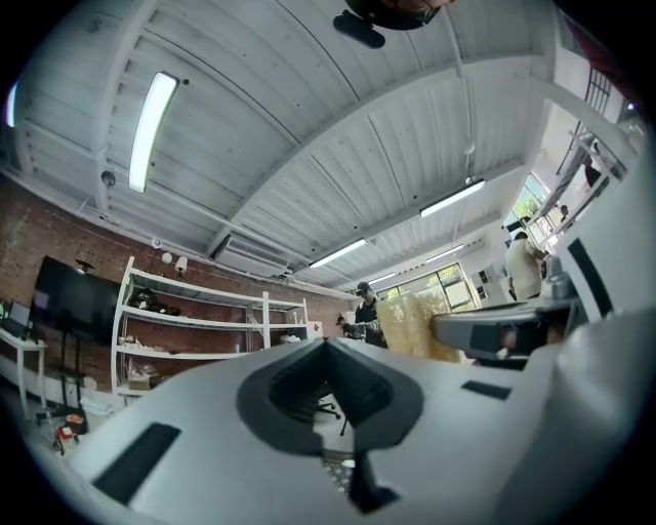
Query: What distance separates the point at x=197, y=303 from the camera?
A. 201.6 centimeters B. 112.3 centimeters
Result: A
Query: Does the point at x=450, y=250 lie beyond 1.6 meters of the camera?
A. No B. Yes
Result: B
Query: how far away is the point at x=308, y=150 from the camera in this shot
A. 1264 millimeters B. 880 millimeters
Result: A
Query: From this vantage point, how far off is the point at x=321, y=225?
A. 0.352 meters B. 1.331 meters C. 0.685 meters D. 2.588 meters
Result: D
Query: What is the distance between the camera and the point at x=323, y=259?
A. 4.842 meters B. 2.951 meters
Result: B
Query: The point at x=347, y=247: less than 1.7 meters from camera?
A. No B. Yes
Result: A
